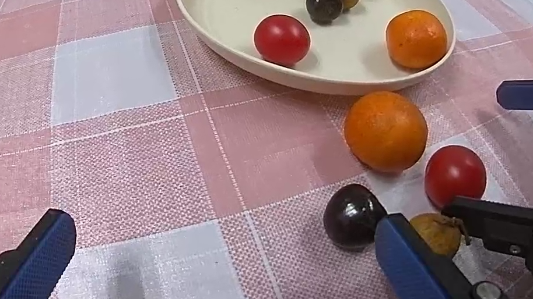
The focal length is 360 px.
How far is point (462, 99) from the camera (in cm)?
19.6
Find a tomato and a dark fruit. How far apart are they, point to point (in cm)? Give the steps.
Tomato: pixel (280, 37), depth ~ 19.1 cm
Dark fruit: pixel (351, 213), depth ~ 12.7 cm
Offset in the image plane ~ 8.1 cm
Depth offset = 19.1 - 12.7 = 6.4 cm
Straight-line distance = sqrt(offset in the image plane**2 + depth offset**2) = sqrt(8.1**2 + 6.4**2) = 10.3 cm
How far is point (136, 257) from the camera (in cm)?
13.4
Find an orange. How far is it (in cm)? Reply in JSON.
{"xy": [384, 129], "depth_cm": 14.1}
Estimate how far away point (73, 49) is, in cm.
22.4
